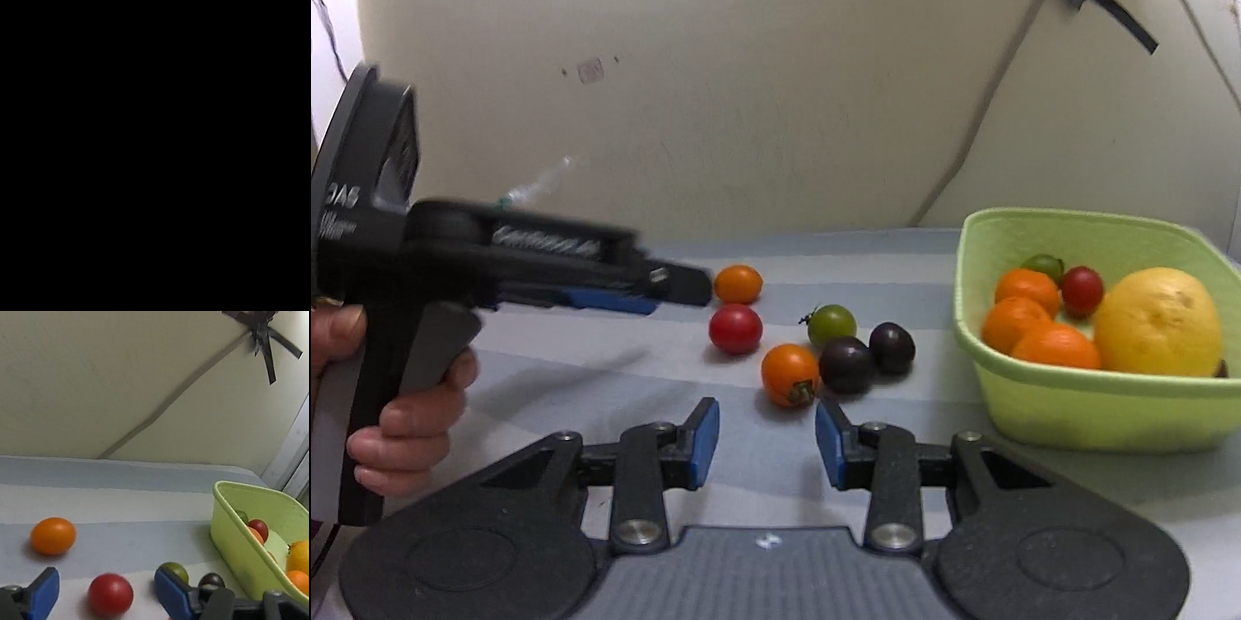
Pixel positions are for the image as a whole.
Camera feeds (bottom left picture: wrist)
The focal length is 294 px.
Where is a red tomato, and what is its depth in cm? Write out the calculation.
Pixel: (109, 594)
Edge pixels: (87, 596), (133, 596)
Span in the image = 133 - 87 = 46 px
Real span ≈ 2.8 cm
Depth = focal length × real span / span in the image = 294 × 2.8 / 46 = 17.9 cm
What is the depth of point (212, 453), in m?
0.479
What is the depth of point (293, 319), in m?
0.342
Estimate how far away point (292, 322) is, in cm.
34.6
